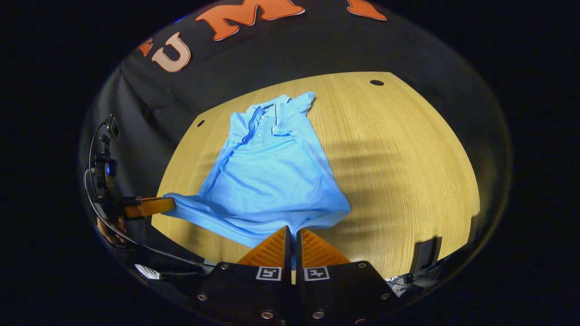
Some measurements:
Report the depth value at the point at (x=205, y=78). Report lengths in cm. The point at (x=205, y=78) sits about 47.0 centimeters away.
Relative to the camera, is the point at (x=384, y=161) nearer than the point at (x=276, y=106)? Yes or no? yes
Tell me which of the point at (x=201, y=183) and the point at (x=251, y=210) sits nearer to the lens. Closer: the point at (x=251, y=210)
Say the depth of the point at (x=224, y=174). Report lengths in cm. 32.7 centimeters, roughly.
